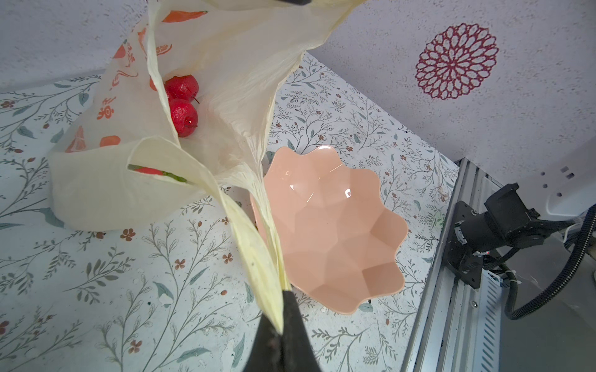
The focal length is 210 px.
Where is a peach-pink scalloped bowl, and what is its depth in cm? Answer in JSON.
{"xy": [342, 235], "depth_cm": 35.9}
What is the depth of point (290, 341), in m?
0.064
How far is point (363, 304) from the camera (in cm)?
31.8
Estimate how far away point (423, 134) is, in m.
0.669
